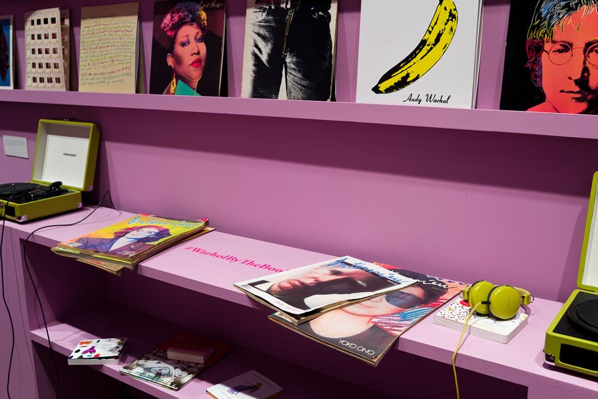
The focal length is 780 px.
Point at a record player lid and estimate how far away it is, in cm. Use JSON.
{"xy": [66, 153], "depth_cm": 285.8}
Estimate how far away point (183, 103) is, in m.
2.400
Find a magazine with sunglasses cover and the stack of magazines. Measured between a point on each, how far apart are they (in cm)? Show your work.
Magazine with sunglasses cover: at (376, 317), depth ≈ 182.1 cm
Stack of magazines: at (351, 303), depth ≈ 187.8 cm
Offset across the image ≈ 6.2 cm
Depth offset = 187.8 - 182.1 = 5.7 cm
Total distance = √(offset across the image² + depth offset²) = √(6.2² + 5.7²) = 8.4 cm
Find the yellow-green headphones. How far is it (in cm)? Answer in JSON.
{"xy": [496, 299], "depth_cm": 176.8}
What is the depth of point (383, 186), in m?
2.156
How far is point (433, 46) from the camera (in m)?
1.984
